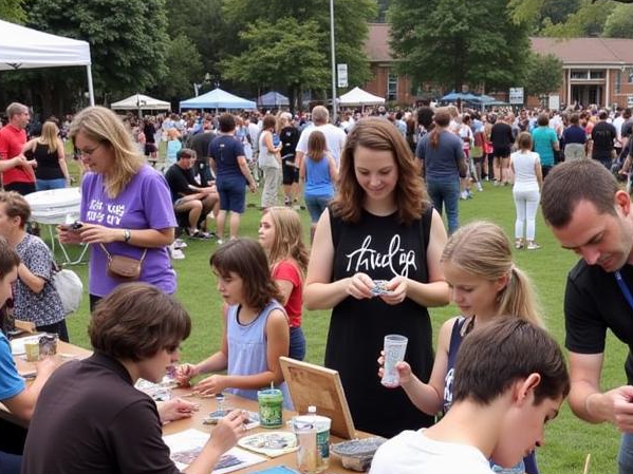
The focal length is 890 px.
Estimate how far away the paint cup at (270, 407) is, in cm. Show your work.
Endpoints: (271, 386), (271, 428)
Physical span ≈ 16.6 cm
Span in the image = 428 − 386 = 42 px
Depth = focal length × physical span ÷ span in the image = 890 × 16.6 ÷ 42 = 351.8 cm
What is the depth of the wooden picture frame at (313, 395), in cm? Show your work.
Endpoints: (281, 359), (354, 437)
Physical span ≈ 40.0 cm
Span in the image = √((354 − 281)² + (437 − 359)²) = 107 px
Depth = focal length × physical span ÷ span in the image = 890 × 40.0 ÷ 107 = 332.7 cm
